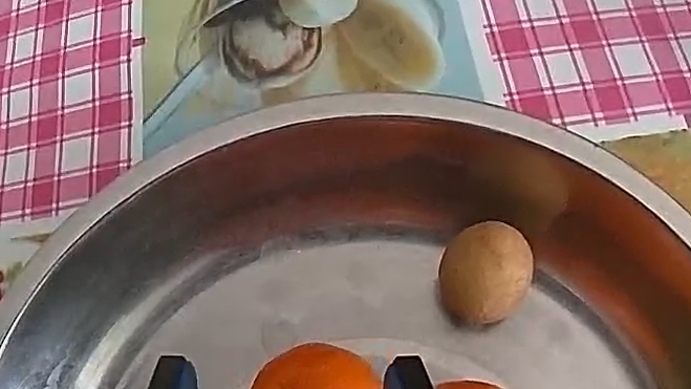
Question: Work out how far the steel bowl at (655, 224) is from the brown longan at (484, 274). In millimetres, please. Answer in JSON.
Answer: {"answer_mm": 46}

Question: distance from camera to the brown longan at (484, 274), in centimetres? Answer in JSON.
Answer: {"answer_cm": 15.6}

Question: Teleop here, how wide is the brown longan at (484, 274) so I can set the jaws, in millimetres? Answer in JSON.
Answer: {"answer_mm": 25}

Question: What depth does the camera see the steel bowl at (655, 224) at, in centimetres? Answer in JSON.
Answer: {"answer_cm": 14.2}

